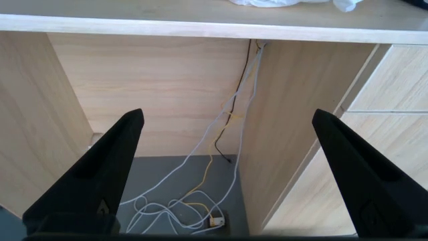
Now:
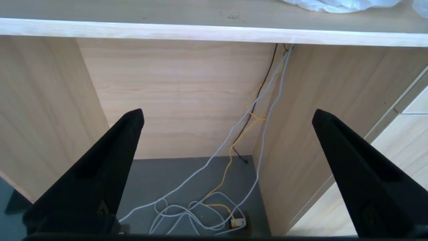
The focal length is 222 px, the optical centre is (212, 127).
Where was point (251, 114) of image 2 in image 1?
[229, 112]
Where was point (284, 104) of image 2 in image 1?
[259, 102]
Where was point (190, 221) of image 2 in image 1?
[168, 219]
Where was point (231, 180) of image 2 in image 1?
[212, 179]
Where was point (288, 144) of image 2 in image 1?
[262, 143]
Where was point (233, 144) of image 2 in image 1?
[215, 143]
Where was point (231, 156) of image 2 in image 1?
[211, 155]
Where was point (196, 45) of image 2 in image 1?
[169, 43]
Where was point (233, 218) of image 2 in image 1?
[211, 217]
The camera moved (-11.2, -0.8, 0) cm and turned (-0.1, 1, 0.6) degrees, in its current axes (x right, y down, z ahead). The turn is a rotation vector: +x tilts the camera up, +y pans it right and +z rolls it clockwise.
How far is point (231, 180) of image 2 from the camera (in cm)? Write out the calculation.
Same point in image 1: (212, 179)
Lens distortion: small
Corrected for the turn = (212, 179) rotated by (0.1, -1, -0.6) degrees = (209, 179)
Parallax in x = 209 − 231 = -22 px
Pixels from centre = 209 − 212 = -3 px
Depth = (focal length × move right − pixels from centre × move ahead) ÷ parallax = (222 × (-11.2) − (-3) × 0) ÷ (-22) = (-2486.4 − 0) ÷ (-22) = -2486.4 ÷ (-22) = 113.0 cm
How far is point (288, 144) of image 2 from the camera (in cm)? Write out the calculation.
Same point in image 1: (262, 143)
Lens distortion: small
Corrected for the turn = (262, 143) rotated by (0.1, -1, -0.6) degrees = (258, 142)
Parallax in x = 258 − 288 = -30 px
Pixels from centre = 258 − 212 = 46 px
Depth = (focal length × move right − pixels from centre × move ahead) ÷ parallax = (222 × (-11.2) − 46 × 0) ÷ (-30) = (-2486.4 − 0) ÷ (-30) = -2486.4 ÷ (-30) = 82.9 cm
